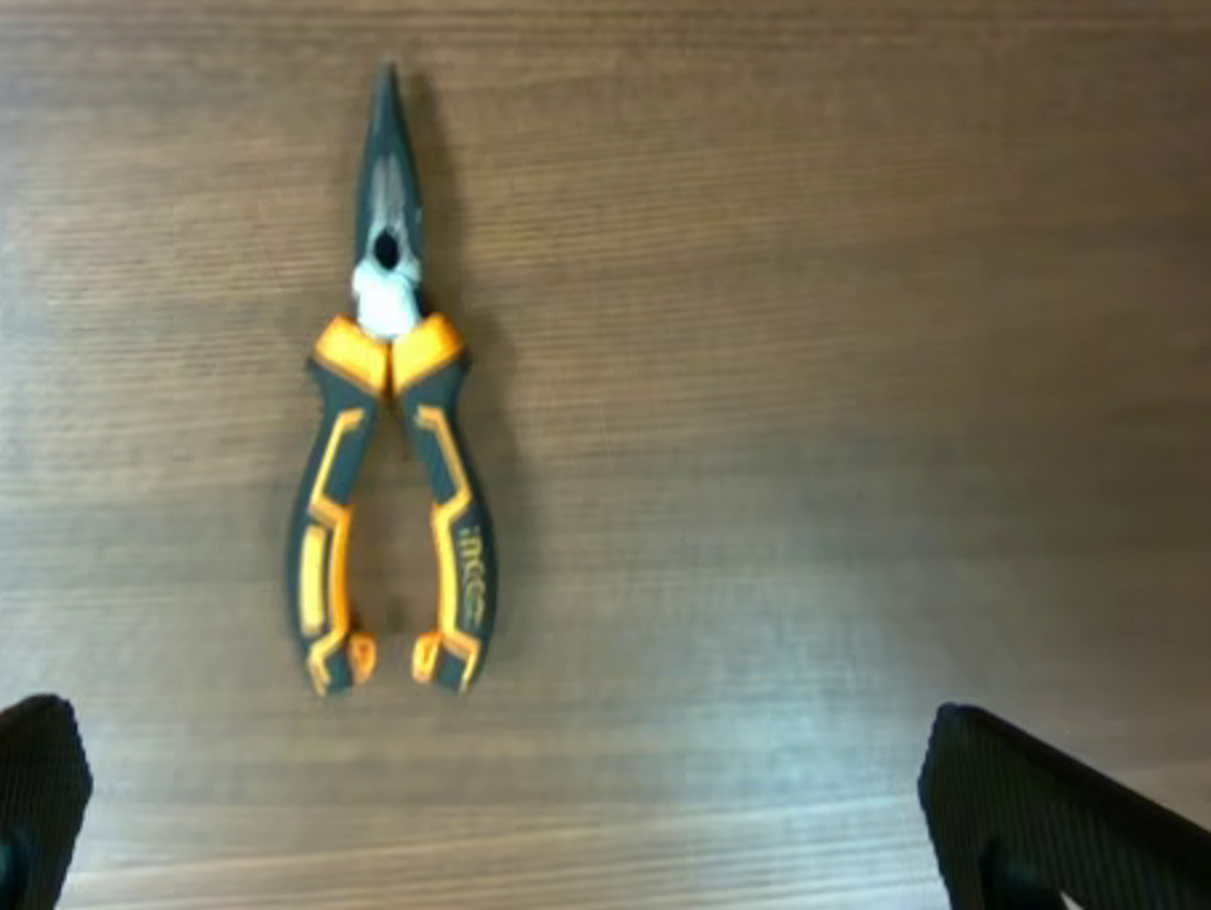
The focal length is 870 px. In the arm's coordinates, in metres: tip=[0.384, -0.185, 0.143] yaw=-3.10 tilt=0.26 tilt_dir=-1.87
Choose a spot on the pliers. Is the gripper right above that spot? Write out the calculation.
Pliers: at (393, 350)
Going straight down, the gripper lands at: (464, 466)
Gap right in the image ~ -0.018 m
Gap up in the image ~ 0.030 m
Image right, in the arm's axes = (cos(yaw), sin(yaw)) = (cos(-3.10), sin(-3.10)) = (-0.999, -0.042)
Image up, in the arm's axes = (-sin(yaw), cos(yaw)) = (0.042, -0.999)
Move = gap right * image right + gap up * image up = -0.018 * (-0.999, -0.042) + 0.030 * (0.042, -0.999) = (0.019, -0.029) m
New position = tip + move = (0.384, -0.185) + (0.019, -0.029) = (0.403, -0.214) m
Length of the move = sqrt(0.019**2 + (-0.029)**2) = 0.035 m
Lined up (within 0.02 m)? 0.035 >= 0.02, so no
